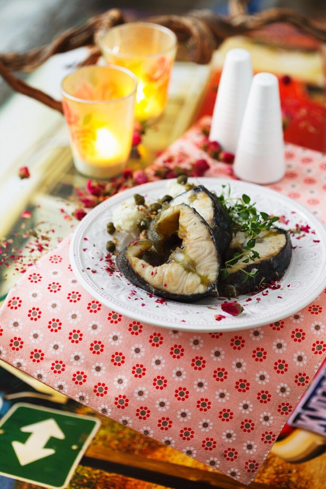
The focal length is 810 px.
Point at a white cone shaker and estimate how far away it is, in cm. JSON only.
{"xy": [261, 133], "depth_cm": 63.9}
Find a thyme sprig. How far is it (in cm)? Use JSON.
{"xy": [246, 225], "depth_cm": 53.1}
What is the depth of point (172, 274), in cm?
49.1
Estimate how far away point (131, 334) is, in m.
0.519
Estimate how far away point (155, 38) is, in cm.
77.1
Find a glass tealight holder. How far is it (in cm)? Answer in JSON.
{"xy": [100, 118], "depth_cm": 64.5}
